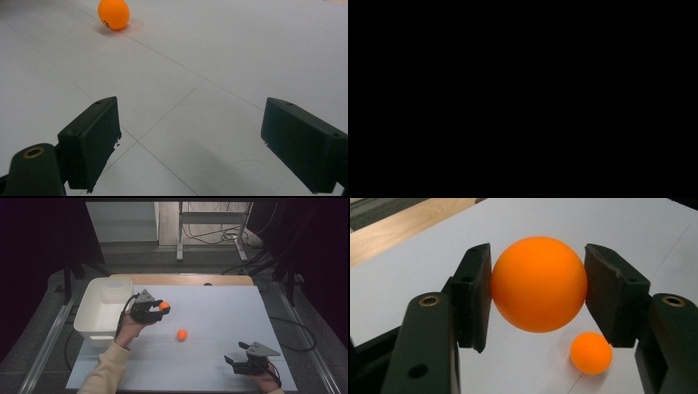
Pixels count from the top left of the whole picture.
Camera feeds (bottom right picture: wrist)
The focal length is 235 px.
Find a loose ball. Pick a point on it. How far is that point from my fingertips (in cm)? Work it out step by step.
Where the fingertips would meet: at (532, 273), depth ~ 10.8 cm
Loose ball: at (591, 352), depth ~ 21.6 cm
Ahead = object depth - fingertip depth = 21.6 - 10.8 = 10.8 cm
Right of the fingertips ~ 5.9 cm
Down from the fingertips ~ 6.8 cm
Straight-line distance = sqrt(ahead**2 + right**2 + down**2) = sqrt(10.8**2 + 5.9**2 + 6.8**2) = 14.1 cm
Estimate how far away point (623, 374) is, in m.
0.239
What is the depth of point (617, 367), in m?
0.243
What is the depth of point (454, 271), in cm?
31.3
